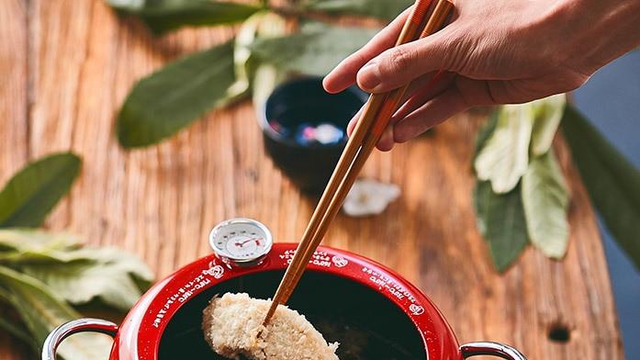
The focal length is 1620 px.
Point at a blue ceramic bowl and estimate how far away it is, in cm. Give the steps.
Location: (308, 129)
Endpoints: (297, 185), (317, 76)
Size in pixels = sqrt((317 - 297)^2 + (185 - 76)^2) = 111 px
Real size ≈ 9.1 cm
Depth = focal length * real size / size in pixels = 1620 * 9.1 / 111 = 132.8 cm
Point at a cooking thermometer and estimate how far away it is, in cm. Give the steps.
Location: (241, 241)
Endpoints: (209, 240), (272, 241)
Size in pixels = sqrt((272 - 209)^2 + (241 - 240)^2) = 63 px
Real size ≈ 3.7 cm
Depth = focal length * real size / size in pixels = 1620 * 3.7 / 63 = 95.1 cm
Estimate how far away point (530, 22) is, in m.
0.95
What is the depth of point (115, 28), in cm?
144.5
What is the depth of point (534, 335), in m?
1.22
